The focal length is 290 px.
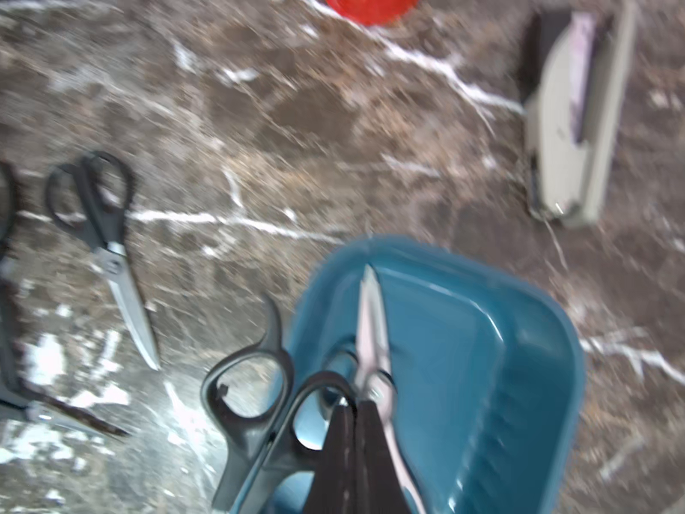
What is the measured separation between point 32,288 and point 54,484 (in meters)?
0.15

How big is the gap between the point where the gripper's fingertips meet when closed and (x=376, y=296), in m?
0.13

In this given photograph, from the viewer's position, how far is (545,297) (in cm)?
16.1

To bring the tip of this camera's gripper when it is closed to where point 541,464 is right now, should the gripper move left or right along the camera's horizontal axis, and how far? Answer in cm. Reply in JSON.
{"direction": "right", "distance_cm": 10.8}

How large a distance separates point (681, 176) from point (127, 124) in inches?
17.84

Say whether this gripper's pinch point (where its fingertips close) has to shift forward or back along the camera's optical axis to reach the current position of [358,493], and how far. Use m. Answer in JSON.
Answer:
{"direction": "back", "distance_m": 0.029}

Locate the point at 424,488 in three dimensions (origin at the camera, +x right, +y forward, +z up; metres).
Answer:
(0.062, 0.217, -0.163)

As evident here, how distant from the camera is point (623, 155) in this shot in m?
0.23

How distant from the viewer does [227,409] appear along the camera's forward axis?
0.11 m

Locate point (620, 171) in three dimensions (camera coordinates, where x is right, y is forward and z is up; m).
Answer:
(0.223, 0.228, 0.063)

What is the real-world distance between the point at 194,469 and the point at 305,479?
88 millimetres

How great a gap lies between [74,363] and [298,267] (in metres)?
0.20

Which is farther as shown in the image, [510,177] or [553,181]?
[510,177]

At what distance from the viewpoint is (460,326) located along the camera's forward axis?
0.22 metres

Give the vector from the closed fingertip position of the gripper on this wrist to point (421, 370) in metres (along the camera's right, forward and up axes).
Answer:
(0.055, 0.127, -0.030)

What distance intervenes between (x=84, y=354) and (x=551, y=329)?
13.44 inches

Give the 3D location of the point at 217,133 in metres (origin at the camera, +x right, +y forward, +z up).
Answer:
(-0.103, 0.241, 0.096)

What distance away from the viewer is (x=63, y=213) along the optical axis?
24.3 centimetres

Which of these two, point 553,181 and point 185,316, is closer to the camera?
point 553,181

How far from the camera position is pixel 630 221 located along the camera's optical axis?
0.740 ft

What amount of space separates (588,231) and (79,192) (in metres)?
0.41

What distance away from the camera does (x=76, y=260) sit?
240 mm

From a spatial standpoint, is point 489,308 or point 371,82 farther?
point 371,82

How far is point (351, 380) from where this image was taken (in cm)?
21.7

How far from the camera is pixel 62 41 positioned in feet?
0.82
